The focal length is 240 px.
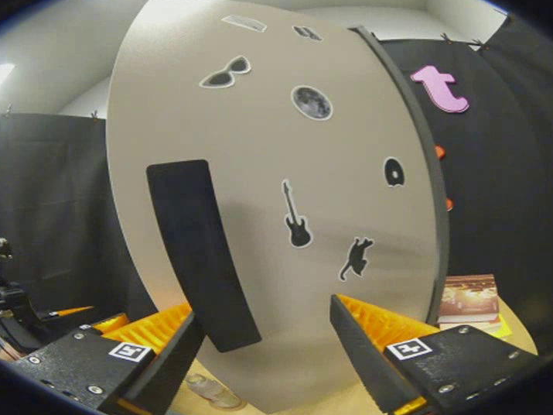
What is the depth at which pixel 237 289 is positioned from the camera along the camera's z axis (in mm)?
120

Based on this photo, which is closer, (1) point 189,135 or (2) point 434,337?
(2) point 434,337

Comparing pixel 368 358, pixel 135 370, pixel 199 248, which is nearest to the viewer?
pixel 135 370

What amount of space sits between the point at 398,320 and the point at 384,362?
0.04m

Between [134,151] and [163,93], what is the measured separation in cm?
4.9

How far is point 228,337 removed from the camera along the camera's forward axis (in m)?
0.12

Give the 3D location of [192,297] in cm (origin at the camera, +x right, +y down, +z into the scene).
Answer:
(-4.4, 5.4, 10.9)

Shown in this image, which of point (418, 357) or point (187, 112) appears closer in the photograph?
point (418, 357)

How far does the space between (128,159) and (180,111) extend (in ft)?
0.15

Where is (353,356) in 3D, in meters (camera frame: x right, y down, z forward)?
(0.038, 0.080, 0.084)

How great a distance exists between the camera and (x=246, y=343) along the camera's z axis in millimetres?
123

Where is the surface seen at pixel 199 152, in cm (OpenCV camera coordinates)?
(-4.7, -3.8, 13.4)

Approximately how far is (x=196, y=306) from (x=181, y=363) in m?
0.04

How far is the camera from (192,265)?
0.11 meters

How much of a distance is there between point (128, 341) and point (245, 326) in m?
0.07

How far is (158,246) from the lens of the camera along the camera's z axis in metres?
0.12

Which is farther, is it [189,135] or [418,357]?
[189,135]

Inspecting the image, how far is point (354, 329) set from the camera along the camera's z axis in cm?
9.6

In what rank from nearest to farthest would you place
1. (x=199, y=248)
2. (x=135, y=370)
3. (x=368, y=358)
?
(x=135, y=370), (x=368, y=358), (x=199, y=248)

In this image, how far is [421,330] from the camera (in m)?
0.08

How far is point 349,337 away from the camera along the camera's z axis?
0.322 ft

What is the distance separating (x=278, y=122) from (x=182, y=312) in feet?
0.51

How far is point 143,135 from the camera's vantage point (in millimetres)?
118
